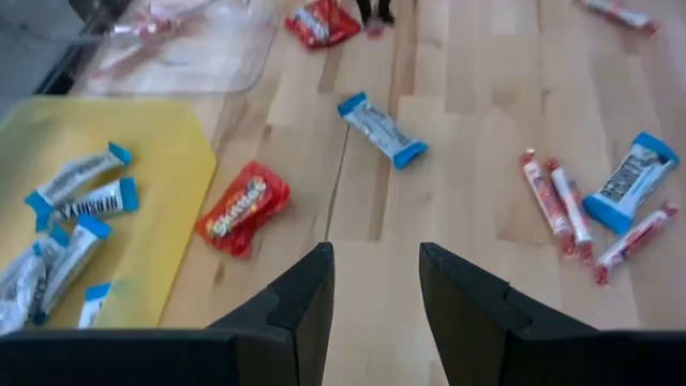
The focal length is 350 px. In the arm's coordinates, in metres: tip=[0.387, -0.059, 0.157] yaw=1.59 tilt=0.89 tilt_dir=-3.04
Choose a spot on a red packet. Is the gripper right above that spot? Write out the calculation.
Red packet: at (242, 206)
Where the gripper would land: (386, 337)
Error right in the picture ≈ -0.114 m
Error up in the picture ≈ 0.103 m
Picture right, in the arm's axes = (cos(yaw), sin(yaw)) = (cos(1.59), sin(1.59)) = (-0.019, 1.000)
Picture up, in the arm's axes = (-sin(yaw), cos(yaw)) = (-1.000, -0.019)
Move = error right × picture right + error up × picture up = -0.114 × (-0.019, 1.000) + 0.103 × (-1.000, -0.019) = (-0.101, -0.116) m
Target = tip + move = (0.387, -0.059) + (-0.101, -0.116) = (0.286, -0.175) m
Distance to move = √((-0.101)² + (-0.116)²) = 0.154 m
Lined up (within 0.02 m)? 0.154 ≥ 0.02, so no
